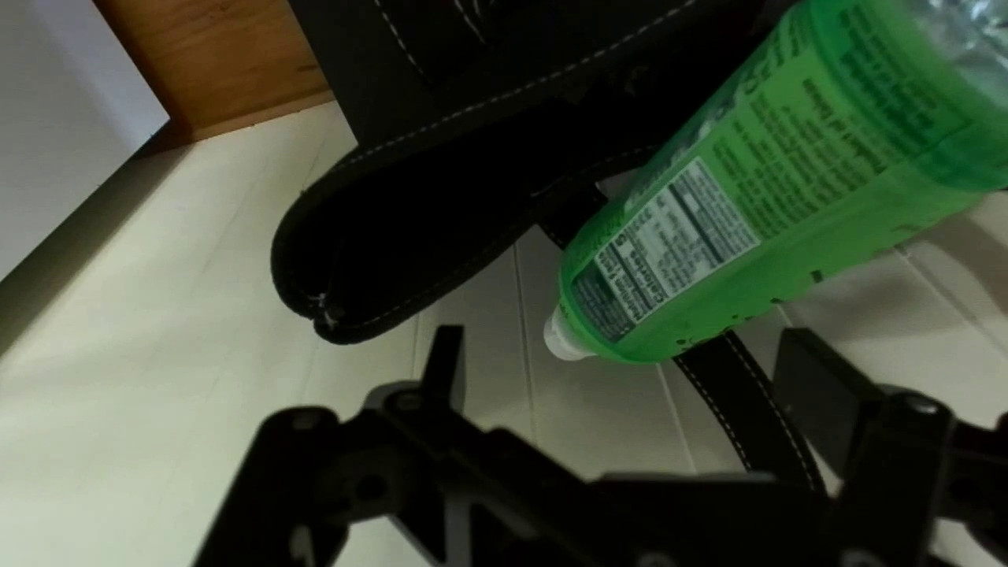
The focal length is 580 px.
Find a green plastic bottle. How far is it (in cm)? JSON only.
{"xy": [841, 146], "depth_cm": 13.3}
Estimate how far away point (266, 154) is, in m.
0.832
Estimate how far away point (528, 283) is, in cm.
45.7
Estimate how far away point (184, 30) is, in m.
0.881
